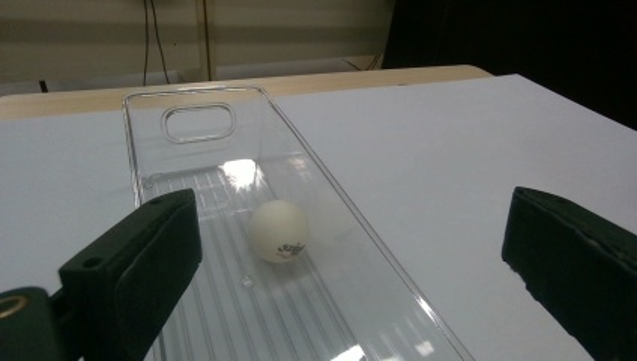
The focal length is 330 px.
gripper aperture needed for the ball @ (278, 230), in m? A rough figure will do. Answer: roughly 0.04 meters
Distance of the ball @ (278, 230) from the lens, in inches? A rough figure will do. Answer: Somewhere near 8 inches.
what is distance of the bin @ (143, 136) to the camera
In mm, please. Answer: It's about 246 millimeters away.
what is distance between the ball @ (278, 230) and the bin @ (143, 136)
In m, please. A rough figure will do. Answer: It's about 0.14 meters.
